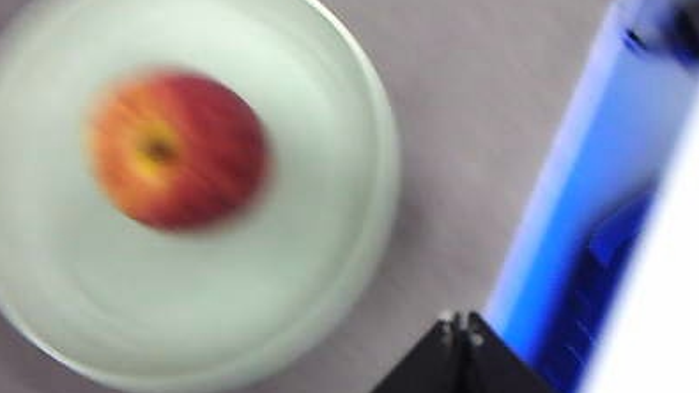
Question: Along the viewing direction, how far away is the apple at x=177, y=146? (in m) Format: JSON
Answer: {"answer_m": 0.331}

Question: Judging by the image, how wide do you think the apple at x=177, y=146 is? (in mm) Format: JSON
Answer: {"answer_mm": 73}

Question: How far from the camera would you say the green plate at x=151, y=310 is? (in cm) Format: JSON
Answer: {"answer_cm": 37.7}

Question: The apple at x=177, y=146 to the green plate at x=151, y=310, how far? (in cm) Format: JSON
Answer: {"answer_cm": 9.3}

